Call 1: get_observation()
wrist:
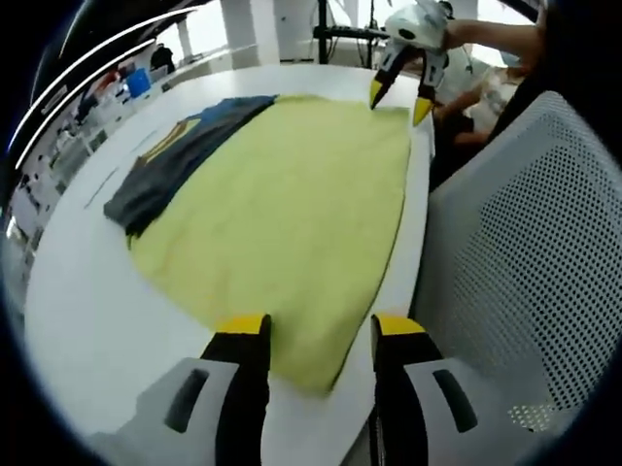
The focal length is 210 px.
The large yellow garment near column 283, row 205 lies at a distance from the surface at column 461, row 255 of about 15.7 centimetres.
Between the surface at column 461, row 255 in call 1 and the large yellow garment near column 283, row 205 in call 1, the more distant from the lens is the large yellow garment near column 283, row 205 in call 1.
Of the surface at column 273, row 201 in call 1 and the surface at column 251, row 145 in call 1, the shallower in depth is the surface at column 273, row 201 in call 1.
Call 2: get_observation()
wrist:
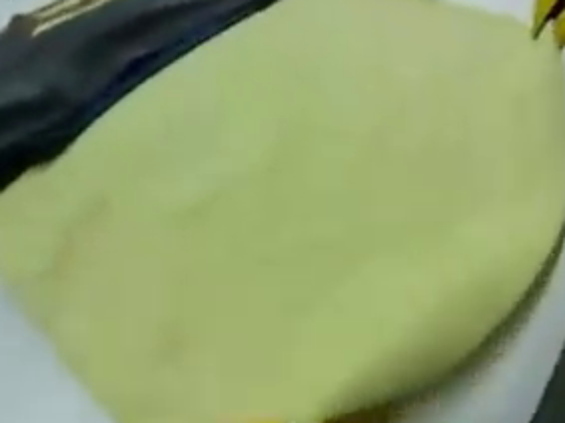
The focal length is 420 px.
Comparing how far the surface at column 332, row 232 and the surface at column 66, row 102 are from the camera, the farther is the surface at column 66, row 102.
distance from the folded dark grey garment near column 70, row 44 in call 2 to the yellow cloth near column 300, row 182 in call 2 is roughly 20.5 centimetres
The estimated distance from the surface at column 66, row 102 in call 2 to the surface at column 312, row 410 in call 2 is 21.2 centimetres.
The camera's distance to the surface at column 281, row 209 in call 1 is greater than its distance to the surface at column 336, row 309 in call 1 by 4.9 centimetres.
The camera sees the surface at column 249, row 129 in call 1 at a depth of 26.5 centimetres.
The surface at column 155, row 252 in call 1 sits 15.3 centimetres from the camera.
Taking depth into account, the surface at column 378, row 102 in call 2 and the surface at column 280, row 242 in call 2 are 10.6 centimetres apart.
